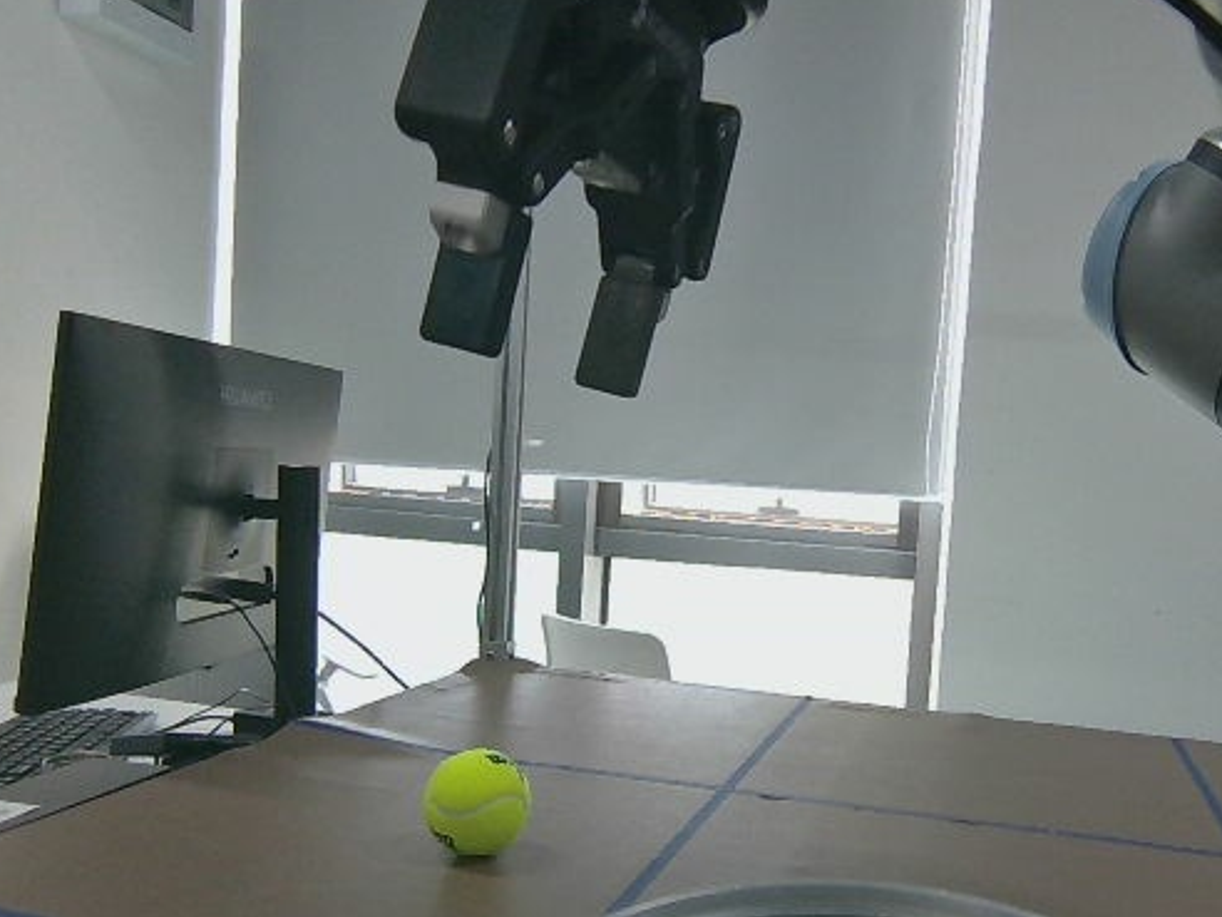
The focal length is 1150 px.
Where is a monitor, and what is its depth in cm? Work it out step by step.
Location: (190, 446)
Endpoints: (166, 680), (204, 342)
Size in the image = √((204 - 166)² + (680 - 342)²) = 340 px
Real size ≈ 31.5 cm
Depth = focal length · real size / size in the image = 1150 · 31.5 / 340 = 106.5 cm
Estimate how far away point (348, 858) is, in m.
0.729
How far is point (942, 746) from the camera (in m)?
1.122
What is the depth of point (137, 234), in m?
2.569
